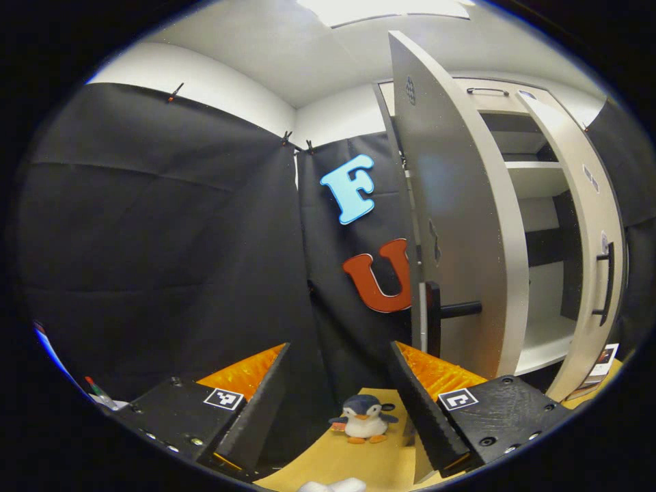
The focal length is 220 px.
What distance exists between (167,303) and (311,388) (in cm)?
83.5

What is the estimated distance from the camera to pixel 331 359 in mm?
1017

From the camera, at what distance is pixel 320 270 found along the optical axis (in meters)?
1.02

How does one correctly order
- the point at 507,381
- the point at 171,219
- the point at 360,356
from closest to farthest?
the point at 507,381 → the point at 171,219 → the point at 360,356

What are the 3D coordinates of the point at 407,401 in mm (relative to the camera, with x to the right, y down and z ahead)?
(39, 92, 81)

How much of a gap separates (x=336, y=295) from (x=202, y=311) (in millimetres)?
617

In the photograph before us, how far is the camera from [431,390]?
0.07m

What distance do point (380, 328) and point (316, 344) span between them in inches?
13.04

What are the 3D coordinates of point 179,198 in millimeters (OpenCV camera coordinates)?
(-418, -150, 501)

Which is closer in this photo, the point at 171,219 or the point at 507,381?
the point at 507,381

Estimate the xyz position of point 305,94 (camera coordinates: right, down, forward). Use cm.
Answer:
(-21.6, -137.0, 136.3)

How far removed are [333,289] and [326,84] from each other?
1656 mm

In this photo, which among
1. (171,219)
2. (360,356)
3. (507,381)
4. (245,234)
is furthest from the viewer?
(360,356)

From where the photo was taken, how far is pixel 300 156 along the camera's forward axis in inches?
41.32

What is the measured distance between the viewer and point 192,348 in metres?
0.49

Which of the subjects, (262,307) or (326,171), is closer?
(262,307)

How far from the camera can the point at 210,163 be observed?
583 millimetres

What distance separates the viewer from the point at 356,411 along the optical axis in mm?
437

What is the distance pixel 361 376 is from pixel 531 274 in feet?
3.21

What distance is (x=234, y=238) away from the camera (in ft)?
2.25

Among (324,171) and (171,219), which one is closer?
(171,219)

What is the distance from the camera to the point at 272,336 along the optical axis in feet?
2.52

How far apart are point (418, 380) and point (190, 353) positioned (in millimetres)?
663
